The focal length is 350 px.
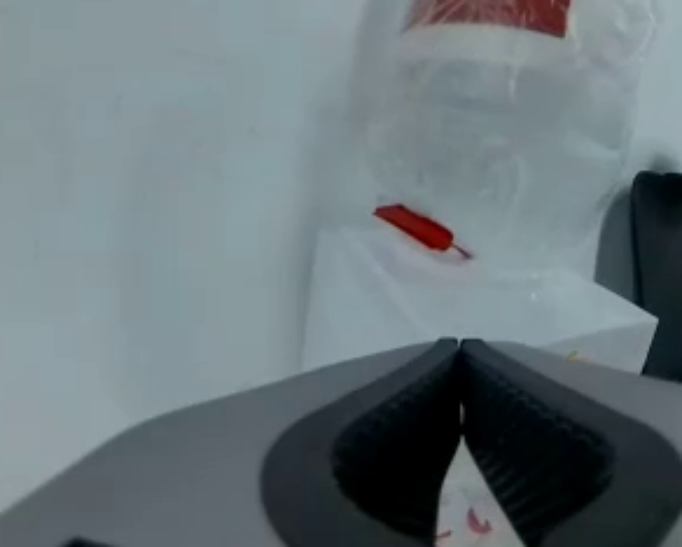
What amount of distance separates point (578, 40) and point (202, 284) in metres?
0.459

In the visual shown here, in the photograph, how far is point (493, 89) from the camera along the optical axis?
202 mm

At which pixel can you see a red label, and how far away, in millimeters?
[491,1], 181 millimeters

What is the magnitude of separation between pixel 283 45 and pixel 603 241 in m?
0.685

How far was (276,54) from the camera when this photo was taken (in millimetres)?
349

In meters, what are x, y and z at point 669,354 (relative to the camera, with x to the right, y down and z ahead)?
(0.686, 0.232, 0.578)

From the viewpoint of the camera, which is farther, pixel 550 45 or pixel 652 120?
pixel 652 120

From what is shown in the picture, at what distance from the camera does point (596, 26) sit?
16.5 cm

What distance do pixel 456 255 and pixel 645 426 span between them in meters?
0.243

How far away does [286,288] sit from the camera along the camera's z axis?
1.519 ft

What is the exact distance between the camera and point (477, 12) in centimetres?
18.9

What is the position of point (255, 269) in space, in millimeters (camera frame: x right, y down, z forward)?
(-102, -3, 446)

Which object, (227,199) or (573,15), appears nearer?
(573,15)

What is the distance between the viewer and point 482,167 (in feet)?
0.751

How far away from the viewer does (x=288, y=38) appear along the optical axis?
343 millimetres

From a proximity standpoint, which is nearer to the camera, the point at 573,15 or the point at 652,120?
the point at 573,15

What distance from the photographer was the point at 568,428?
64 mm

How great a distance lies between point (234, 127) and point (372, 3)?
0.217 meters
